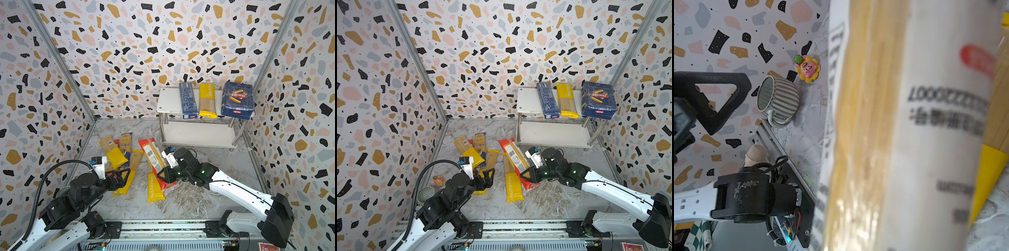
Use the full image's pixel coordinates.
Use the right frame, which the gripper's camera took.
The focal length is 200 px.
the striped cup at (776, 97), width
I need it in millimetres. Format: JSON
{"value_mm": 108}

